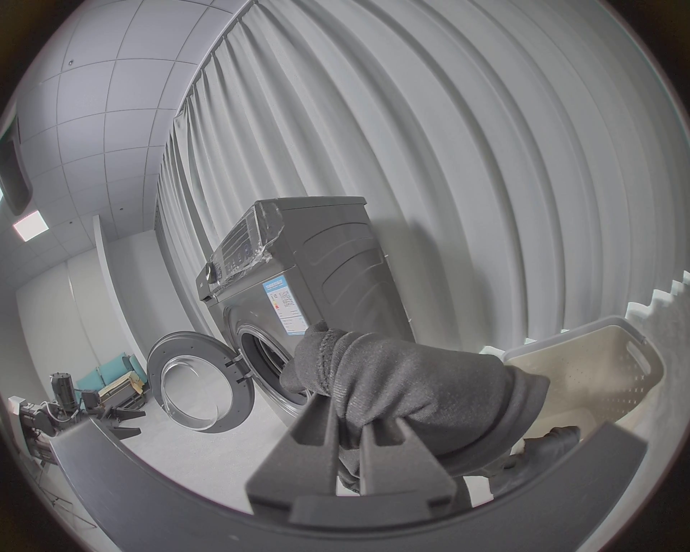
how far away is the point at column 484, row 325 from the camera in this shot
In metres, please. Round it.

0.71m

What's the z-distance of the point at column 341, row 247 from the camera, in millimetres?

418mm

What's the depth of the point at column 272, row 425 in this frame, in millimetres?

804mm

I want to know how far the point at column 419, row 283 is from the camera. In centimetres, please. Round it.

77cm

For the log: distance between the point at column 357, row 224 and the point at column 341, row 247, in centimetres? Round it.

13cm

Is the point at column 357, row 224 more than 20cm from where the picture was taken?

yep

